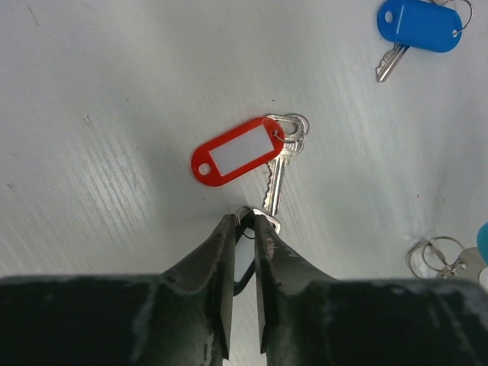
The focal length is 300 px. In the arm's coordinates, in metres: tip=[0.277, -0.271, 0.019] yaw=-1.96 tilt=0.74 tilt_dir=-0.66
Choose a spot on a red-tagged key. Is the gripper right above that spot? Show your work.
Red-tagged key: at (255, 142)
Spot straight below the gripper: (241, 218)
Offset right in the picture ≈ 0.006 m
Offset up in the picture ≈ 0.038 m
Picture right, in the arm's axes = (cos(yaw), sin(yaw)) = (cos(-1.96), sin(-1.96)) = (-0.379, -0.925)
Picture up, in the arm's axes = (-sin(yaw), cos(yaw)) = (0.925, -0.379)
Move = offset right * picture right + offset up * picture up = 0.006 * (-0.379, -0.925) + 0.038 * (0.925, -0.379) = (0.033, -0.020) m
Goal = tip + move = (0.277, -0.271) + (0.033, -0.020) = (0.310, -0.291) m
Distance to move = sqrt(0.033^2 + (-0.020)^2) = 0.039 m
Lined up (within 0.02 m)? 0.039 >= 0.02, so no
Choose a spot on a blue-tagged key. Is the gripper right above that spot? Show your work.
Blue-tagged key: at (415, 23)
Spot straight below the gripper: (241, 218)
Offset right in the picture ≈ 0.090 m
Offset up in the picture ≈ 0.099 m
Picture right, in the arm's axes = (cos(yaw), sin(yaw)) = (cos(-1.96), sin(-1.96)) = (-0.379, -0.925)
Picture up, in the arm's axes = (-sin(yaw), cos(yaw)) = (0.925, -0.379)
Move = offset right * picture right + offset up * picture up = 0.090 * (-0.379, -0.925) + 0.099 * (0.925, -0.379) = (0.057, -0.121) m
Goal = tip + move = (0.277, -0.271) + (0.057, -0.121) = (0.334, -0.392) m
Distance to move = sqrt(0.057^2 + (-0.121)^2) = 0.134 m
Lined up (within 0.02 m)? 0.134 >= 0.02, so no
